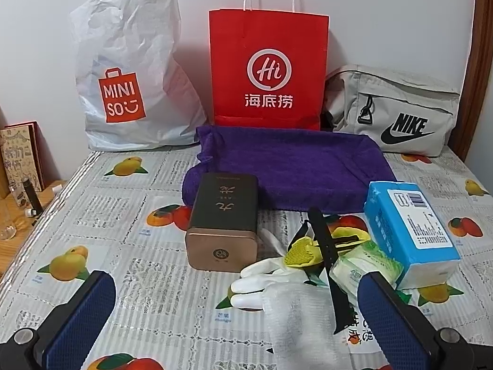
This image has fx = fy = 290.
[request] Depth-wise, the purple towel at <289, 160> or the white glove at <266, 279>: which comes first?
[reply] Closer: the white glove
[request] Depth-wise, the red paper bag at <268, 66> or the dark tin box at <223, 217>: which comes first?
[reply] Closer: the dark tin box
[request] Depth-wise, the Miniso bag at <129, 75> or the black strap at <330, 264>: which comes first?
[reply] Closer: the black strap
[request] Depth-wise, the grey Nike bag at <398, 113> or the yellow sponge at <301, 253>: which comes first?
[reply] Closer: the yellow sponge
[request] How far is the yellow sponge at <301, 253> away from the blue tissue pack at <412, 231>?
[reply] Roughly 15.0 cm in a straight line.
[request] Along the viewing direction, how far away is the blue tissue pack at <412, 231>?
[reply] 31.2 cm.
